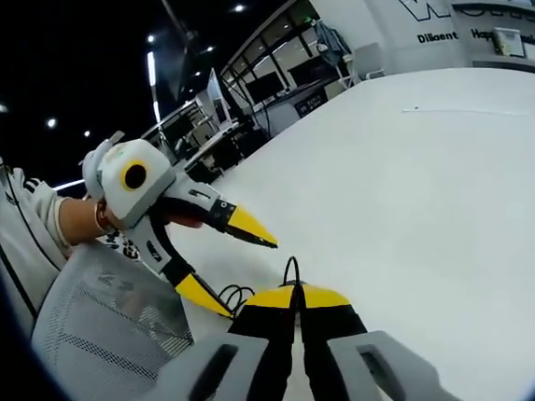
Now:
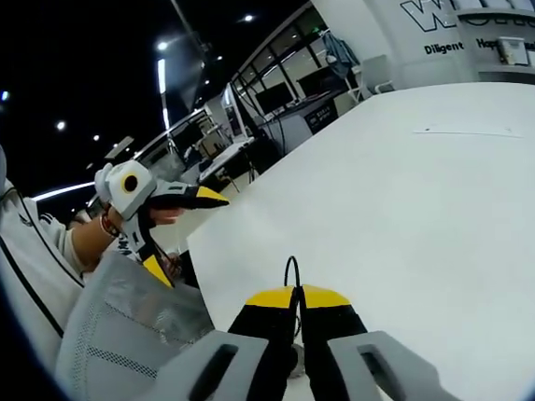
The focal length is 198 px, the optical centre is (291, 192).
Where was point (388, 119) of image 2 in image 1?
[376, 101]
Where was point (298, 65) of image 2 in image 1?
[289, 55]
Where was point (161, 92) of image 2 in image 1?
[152, 85]
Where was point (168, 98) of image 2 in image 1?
[158, 90]
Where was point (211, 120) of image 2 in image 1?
[202, 112]
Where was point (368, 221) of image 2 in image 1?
[348, 199]
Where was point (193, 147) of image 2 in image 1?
[184, 139]
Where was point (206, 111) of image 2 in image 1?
[197, 103]
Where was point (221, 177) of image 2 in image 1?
[213, 169]
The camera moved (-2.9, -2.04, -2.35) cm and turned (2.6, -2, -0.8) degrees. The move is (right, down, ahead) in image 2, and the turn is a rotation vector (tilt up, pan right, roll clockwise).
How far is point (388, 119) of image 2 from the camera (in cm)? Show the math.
In image 1: (376, 101)
Lens distortion: too large to triangulate
Estimated depth ≈ 55.8 cm
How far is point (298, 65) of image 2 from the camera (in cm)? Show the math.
In image 1: (289, 55)
Lens distortion: too large to triangulate
Estimated depth ≈ 338.4 cm
